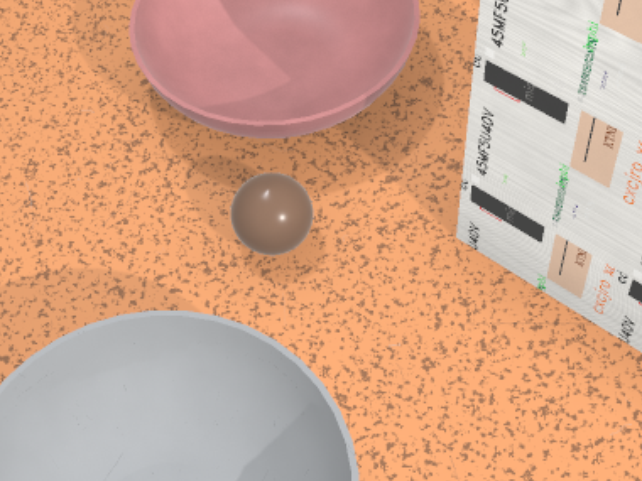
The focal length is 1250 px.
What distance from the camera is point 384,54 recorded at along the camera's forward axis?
0.713m

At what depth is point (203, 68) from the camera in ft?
2.391

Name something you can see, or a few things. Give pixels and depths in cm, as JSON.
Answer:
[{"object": "bowl", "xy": [274, 27], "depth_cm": 74.8}, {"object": "ball", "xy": [271, 213], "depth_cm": 62.4}]

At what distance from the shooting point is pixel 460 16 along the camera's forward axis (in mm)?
754

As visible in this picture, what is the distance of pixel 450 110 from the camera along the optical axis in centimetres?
71.1

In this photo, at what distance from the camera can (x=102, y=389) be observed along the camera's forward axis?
0.581 metres

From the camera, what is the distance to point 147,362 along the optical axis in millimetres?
583
